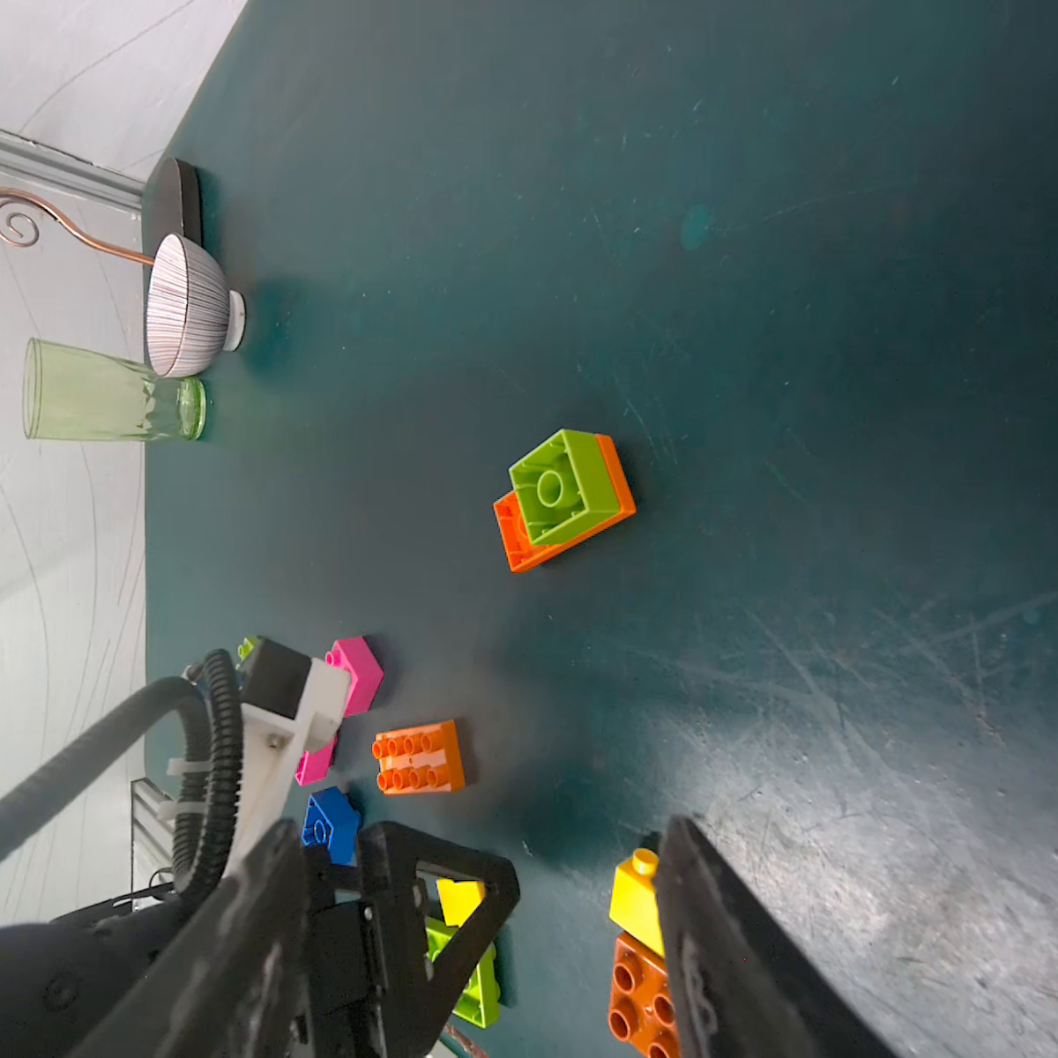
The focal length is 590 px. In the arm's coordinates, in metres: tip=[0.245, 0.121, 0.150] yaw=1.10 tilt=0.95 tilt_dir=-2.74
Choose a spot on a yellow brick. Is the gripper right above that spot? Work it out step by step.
Yellow brick: pixel (637, 875)
Where the gripper would land: (796, 716)
Gap right in the picture ~ -0.053 m
Gap up in the picture ~ -0.061 m
Picture right, in the arm's axes = (cos(yaw), sin(yaw)) = (cos(1.10), sin(1.10)) = (0.454, 0.891)
Picture up, in the arm's axes = (-sin(yaw), cos(yaw)) = (-0.891, 0.454)
Move = gap right * picture right + gap up * picture up = -0.053 * (0.454, 0.891) + (-0.061) * (-0.891, 0.454) = (0.030, -0.075) m
Target = tip + move = (0.245, 0.121) + (0.030, -0.075) = (0.275, 0.046) m
Length of the move = sqrt(0.030**2 + (-0.075)**2) = 0.081 m
Lined up (within 0.02 m)? 0.081 >= 0.02, so no
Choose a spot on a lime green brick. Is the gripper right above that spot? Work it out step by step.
Lime green brick: pixel (483, 1016)
Where the gripper would land: (796, 716)
Gap right in the picture ~ -0.137 m
Gap up in the picture ~ -0.147 m
Picture right, in the arm's axes = (cos(yaw), sin(yaw)) = (cos(1.10), sin(1.10)) = (0.454, 0.891)
Picture up, in the arm's axes = (-sin(yaw), cos(yaw)) = (-0.891, 0.454)
Move = gap right * picture right + gap up * picture up = -0.137 * (0.454, 0.891) + (-0.147) * (-0.891, 0.454) = (0.069, -0.189) m
Target = tip + move = (0.245, 0.121) + (0.069, -0.189) = (0.314, -0.068) m
Length of the move = sqrt(0.069**2 + (-0.189)**2) = 0.201 m
Lined up (within 0.02 m)? 0.201 >= 0.02, so no
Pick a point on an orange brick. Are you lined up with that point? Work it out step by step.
Orange brick: pixel (419, 755)
Where the gripper would land: (796, 716)
Gap right in the picture ~ -0.187 m
Gap up in the picture ~ -0.049 m
Picture right, in the arm's axes = (cos(yaw), sin(yaw)) = (cos(1.10), sin(1.10)) = (0.454, 0.891)
Picture up, in the arm's axes = (-sin(yaw), cos(yaw)) = (-0.891, 0.454)
Move = gap right * picture right + gap up * picture up = -0.187 * (0.454, 0.891) + (-0.049) * (-0.891, 0.454) = (-0.041, -0.189) m
Target = tip + move = (0.245, 0.121) + (-0.041, -0.189) = (0.204, -0.068) m
Length of the move = sqrt((-0.041)**2 + (-0.189)**2) = 0.193 m
Lined up (within 0.02 m)? 0.193 >= 0.02, so no
